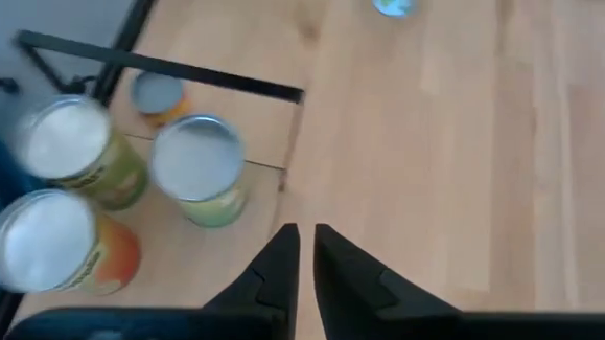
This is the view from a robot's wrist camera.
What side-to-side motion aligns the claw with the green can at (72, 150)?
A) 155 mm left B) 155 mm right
A)
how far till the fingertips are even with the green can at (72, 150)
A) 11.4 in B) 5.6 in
B)
